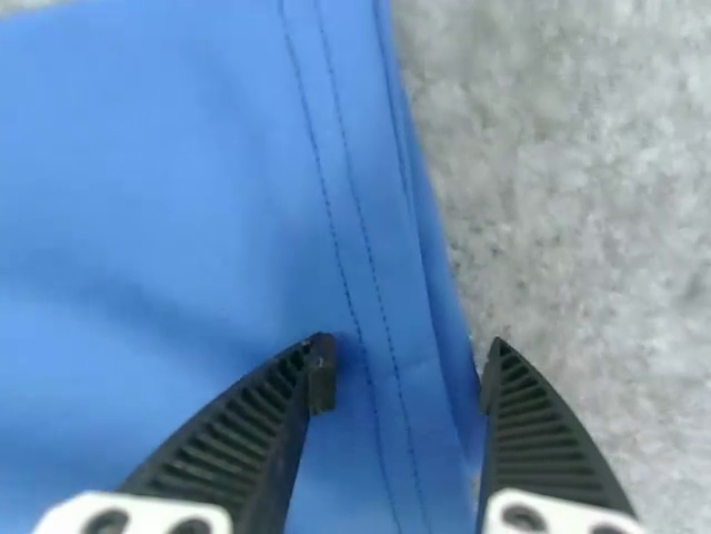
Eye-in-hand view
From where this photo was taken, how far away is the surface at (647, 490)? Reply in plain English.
The camera is 14 cm from the surface at (647, 490).
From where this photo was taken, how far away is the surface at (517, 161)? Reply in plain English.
The camera is 13 cm from the surface at (517, 161).
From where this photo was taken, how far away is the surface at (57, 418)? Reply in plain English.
The camera is 12 cm from the surface at (57, 418).
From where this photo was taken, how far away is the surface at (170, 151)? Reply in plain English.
The camera is 11 cm from the surface at (170, 151).
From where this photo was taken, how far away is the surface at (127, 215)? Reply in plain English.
The camera is 12 cm from the surface at (127, 215).
